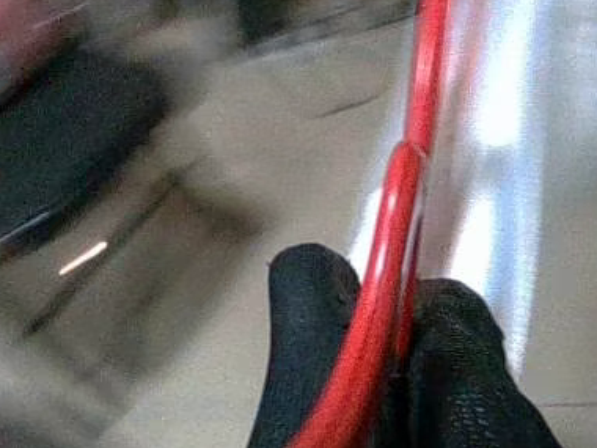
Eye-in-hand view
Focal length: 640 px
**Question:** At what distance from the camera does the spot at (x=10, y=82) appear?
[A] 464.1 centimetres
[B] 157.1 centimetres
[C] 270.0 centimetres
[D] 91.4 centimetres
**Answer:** D

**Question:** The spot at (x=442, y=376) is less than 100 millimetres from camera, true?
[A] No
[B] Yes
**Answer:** B

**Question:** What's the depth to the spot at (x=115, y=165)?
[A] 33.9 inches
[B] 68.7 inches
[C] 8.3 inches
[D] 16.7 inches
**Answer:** A

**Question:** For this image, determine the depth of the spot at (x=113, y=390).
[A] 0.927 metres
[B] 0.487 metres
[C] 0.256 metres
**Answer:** A

